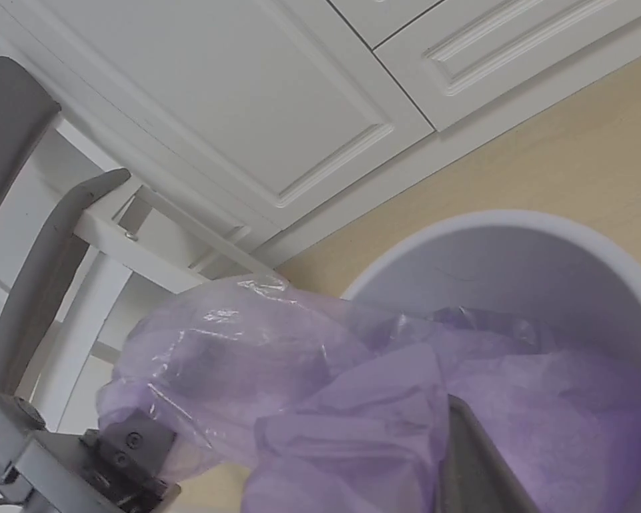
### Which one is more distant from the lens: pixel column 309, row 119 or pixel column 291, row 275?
I think pixel column 291, row 275.

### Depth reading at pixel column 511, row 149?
Around 496 mm.

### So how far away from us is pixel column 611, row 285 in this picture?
The depth is 119 mm.

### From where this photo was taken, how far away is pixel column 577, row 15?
Roughly 331 mm.

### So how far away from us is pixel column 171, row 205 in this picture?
Estimated at 665 mm.

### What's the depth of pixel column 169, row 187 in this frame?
Close to 718 mm.

